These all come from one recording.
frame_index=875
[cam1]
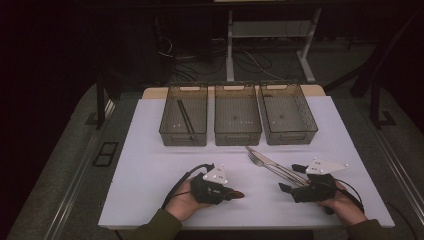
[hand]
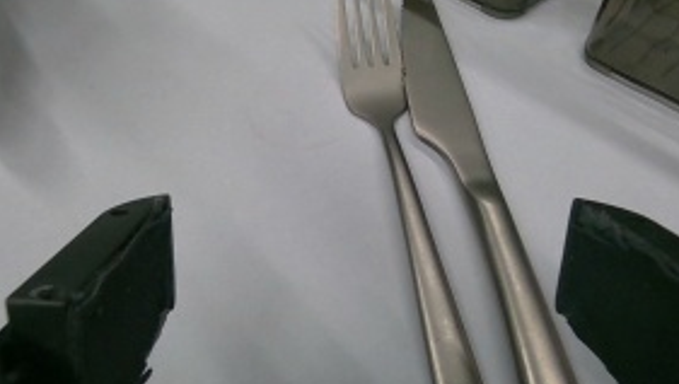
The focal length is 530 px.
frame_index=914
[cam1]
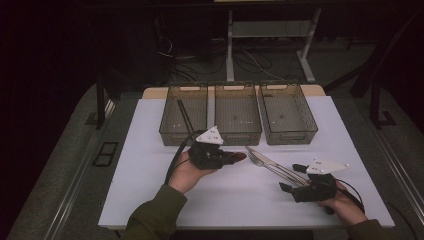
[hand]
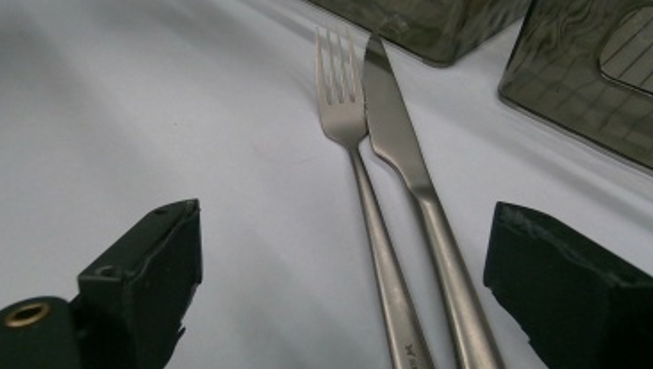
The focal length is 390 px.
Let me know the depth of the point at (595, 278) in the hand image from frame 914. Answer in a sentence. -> The range from the camera to the point at (595, 278) in the hand image from frame 914 is 6.5 centimeters.
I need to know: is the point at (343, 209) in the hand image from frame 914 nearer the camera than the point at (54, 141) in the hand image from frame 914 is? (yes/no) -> yes
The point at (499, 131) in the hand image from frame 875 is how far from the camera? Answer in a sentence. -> Seen from the camera, the point at (499, 131) in the hand image from frame 875 lies at a depth of 17.7 centimeters.
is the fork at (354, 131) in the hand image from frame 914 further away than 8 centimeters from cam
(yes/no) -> yes
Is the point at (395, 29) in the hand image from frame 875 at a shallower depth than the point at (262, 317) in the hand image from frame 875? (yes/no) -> no
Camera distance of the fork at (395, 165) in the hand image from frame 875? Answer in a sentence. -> The estimated depth of the fork at (395, 165) in the hand image from frame 875 from the camera is 16.6 centimeters.
